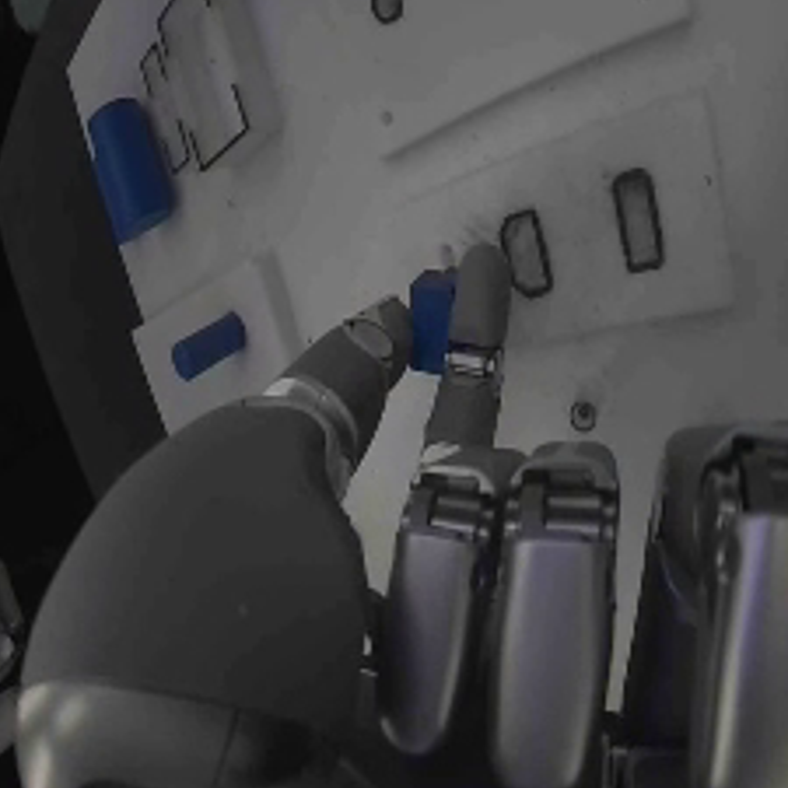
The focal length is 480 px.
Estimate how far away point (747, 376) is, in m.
0.120
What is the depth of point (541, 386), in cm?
16.5
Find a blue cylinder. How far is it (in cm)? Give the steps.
Position in the image: (131, 173)
Opposite edges: (109, 106), (150, 229)
Size in pixels = √((150 − 109)² + (229 − 106)²) = 130 px
True size ≈ 6.0 cm
Distance from the camera = focal length × true size / size in pixels = 480 × 6.0 / 130 = 22.2 cm
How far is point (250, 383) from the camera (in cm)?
24.5
